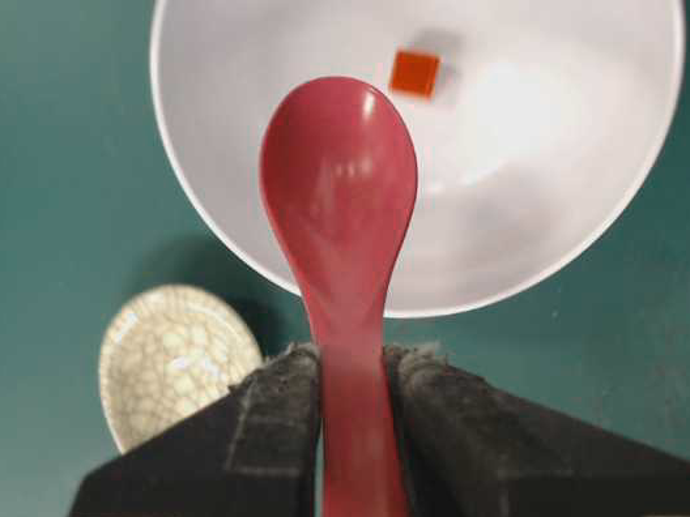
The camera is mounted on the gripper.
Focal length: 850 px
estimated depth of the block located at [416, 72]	292 millimetres
